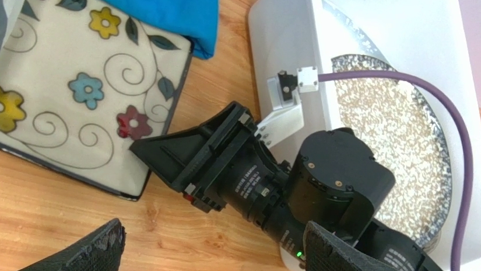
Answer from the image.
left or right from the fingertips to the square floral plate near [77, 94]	left
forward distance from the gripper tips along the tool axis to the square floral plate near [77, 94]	9 in
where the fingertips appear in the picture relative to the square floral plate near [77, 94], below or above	below
